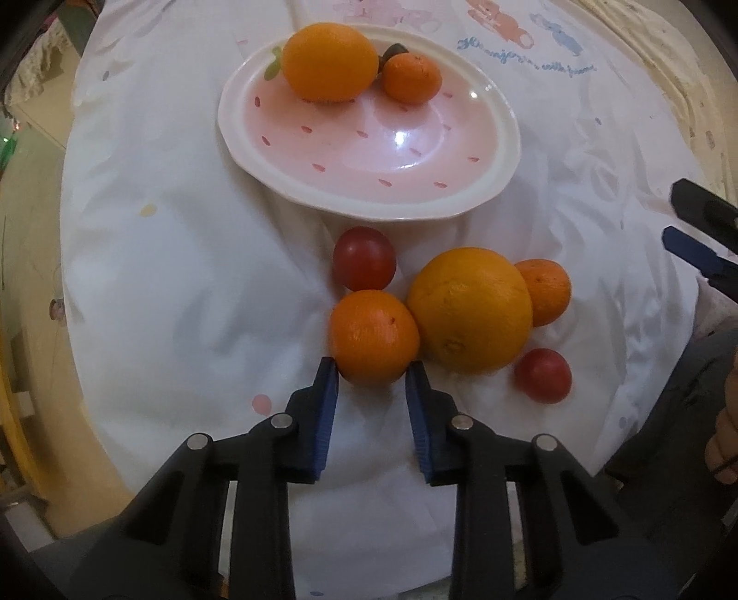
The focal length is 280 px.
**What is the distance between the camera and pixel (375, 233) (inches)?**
Somewhere near 5.3 in.

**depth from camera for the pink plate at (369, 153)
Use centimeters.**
It's 16.3 cm away.

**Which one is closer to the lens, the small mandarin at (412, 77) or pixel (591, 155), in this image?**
the small mandarin at (412, 77)

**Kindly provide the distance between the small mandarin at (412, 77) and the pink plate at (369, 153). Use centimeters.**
6.6 cm

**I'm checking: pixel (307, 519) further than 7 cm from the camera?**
yes

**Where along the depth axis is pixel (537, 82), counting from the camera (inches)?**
Looks like 7.8 in.

